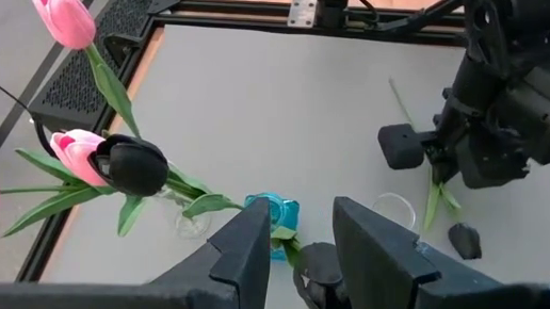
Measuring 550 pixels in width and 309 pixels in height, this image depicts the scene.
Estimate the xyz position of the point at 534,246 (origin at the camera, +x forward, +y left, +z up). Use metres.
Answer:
(0.461, -0.347, -0.124)

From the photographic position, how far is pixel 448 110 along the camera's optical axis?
386mm

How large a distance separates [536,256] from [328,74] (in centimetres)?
41.4

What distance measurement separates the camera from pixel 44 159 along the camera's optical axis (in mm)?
282

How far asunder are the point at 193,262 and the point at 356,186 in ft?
1.560

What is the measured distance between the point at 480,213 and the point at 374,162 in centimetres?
16.1

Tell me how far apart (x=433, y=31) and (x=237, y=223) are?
0.702 metres

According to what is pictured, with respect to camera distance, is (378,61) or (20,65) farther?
(20,65)

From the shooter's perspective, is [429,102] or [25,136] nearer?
[429,102]

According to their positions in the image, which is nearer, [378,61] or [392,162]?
[392,162]

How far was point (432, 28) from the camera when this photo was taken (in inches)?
26.39

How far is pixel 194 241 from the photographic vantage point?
1.615 ft

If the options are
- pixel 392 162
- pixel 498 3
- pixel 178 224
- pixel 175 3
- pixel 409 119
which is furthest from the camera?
pixel 175 3

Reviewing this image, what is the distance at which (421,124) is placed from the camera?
22.38 inches

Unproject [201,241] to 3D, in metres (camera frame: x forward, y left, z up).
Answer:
(0.491, 0.105, -0.125)

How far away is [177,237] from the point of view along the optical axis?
0.497 m

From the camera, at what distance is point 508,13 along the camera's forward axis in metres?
0.280

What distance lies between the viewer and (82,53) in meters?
1.098

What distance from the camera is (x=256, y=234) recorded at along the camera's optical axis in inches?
3.08

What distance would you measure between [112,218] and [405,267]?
1.749 feet

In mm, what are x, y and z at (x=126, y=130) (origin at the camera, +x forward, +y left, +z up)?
(595, 258, 41)

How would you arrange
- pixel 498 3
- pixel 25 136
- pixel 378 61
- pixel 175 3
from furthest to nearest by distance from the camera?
pixel 25 136 > pixel 175 3 > pixel 378 61 > pixel 498 3

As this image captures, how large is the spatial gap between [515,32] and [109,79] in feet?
1.132
